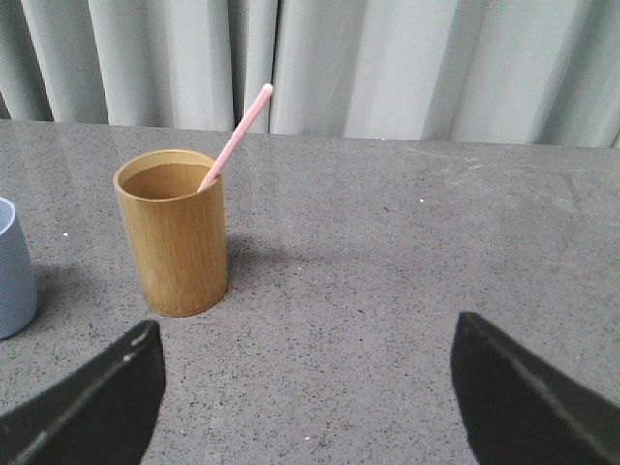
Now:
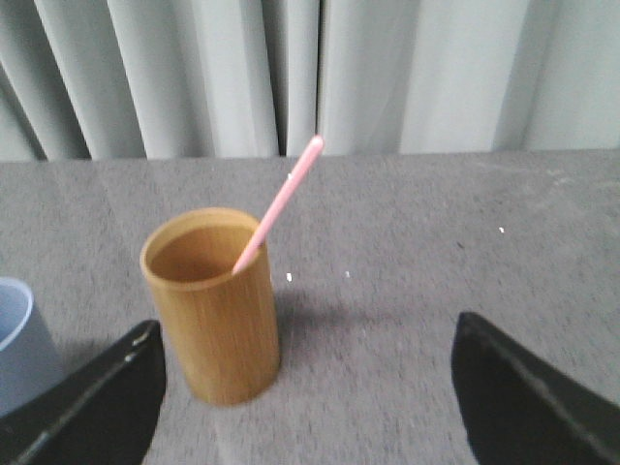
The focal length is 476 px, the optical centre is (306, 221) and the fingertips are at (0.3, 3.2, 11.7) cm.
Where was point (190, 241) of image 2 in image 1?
[155, 173]
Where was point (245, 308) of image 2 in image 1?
[201, 225]
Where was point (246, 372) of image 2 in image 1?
[198, 284]
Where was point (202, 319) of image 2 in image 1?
[165, 229]
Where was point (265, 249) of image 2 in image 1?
[221, 181]
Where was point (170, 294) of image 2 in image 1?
[138, 205]
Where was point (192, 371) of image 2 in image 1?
[152, 279]
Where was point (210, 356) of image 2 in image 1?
[169, 265]
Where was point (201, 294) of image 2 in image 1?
[166, 206]
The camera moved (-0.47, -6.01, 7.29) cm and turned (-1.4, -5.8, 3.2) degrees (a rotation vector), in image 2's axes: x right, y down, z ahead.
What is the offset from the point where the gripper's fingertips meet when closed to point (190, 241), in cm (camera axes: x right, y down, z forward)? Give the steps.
In image 1: (155, 173)
Lens distortion: small
Corrected for the turn = (155, 173) rotated by (1.4, 5.8, -3.2) degrees = (204, 170)
Parallax in y = 170 − 241 = -71 px
Pixels from centre = 170 − 221 = -51 px
Depth = (focal length × move down − pixels from centre × move ahead) ÷ parallax = (476 × (-6.01) − (-51) × 7.29) ÷ (-71) = (-2860.76 − (-371.79)) ÷ (-71) = -2488.97 ÷ (-71) = 35.1 cm
Right of the camera = (x − centre x) × depth ÷ focal length = (190 − 306) × 35.1 ÷ 476 = -8.6 cm
Down from the camera = (y − centre y) × depth ÷ focal length = (241 − 221) × 35.1 ÷ 476 = 1.5 cm
Offset = (right, down, depth) − fingertips = (-8.6, 1.5, 35.1) − (0.3, 3.2, 11.7) = (-8.9, -1.7, 23.4) cm
Between the fingers? no
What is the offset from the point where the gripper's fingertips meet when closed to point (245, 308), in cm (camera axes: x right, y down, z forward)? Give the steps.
In image 1: (201, 225)
Lens distortion: small
Corrected for the turn = (201, 225) rotated by (1.4, 5.8, -3.2) degrees = (251, 218)
Parallax in y = 218 − 308 = -90 px
Pixels from centre = 218 − 221 = -3 px
Depth = (focal length × move down − pixels from centre × move ahead) ÷ parallax = (476 × (-6.01) − (-3) × 7.29) ÷ (-90) = (-2860.76 − (-21.87)) ÷ (-90) = -2838.89 ÷ (-90) = 31.5 cm
Right of the camera = (x − centre x) × depth ÷ focal length = (245 − 306) × 31.5 ÷ 476 = -4.0 cm
Down from the camera = (y − centre y) × depth ÷ focal length = (308 − 221) × 31.5 ÷ 476 = 5.8 cm
Offset = (right, down, depth) − fingertips = (-4.0, 5.8, 31.5) − (0.3, 3.2, 11.7) = (-4.3, 2.6, 19.8) cm
Between the fingers? no
